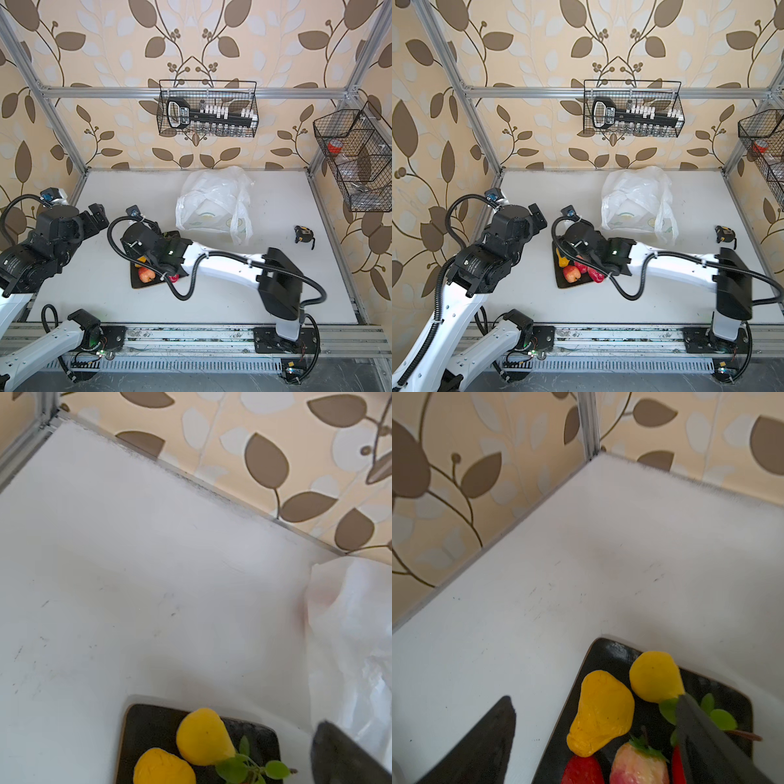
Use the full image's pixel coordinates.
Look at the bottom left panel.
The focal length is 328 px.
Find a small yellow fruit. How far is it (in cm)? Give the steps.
Position in the image: (203, 737)
Endpoints: (178, 749), (225, 728)
Span in pixels = √((225 − 178)² + (749 − 728)²) = 51 px
Real span ≈ 5.6 cm
Depth = focal length × real span ÷ span in pixels = 328 × 5.6 ÷ 51 = 36.0 cm
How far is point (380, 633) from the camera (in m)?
0.405
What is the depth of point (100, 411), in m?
0.644
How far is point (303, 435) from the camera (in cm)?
54.5
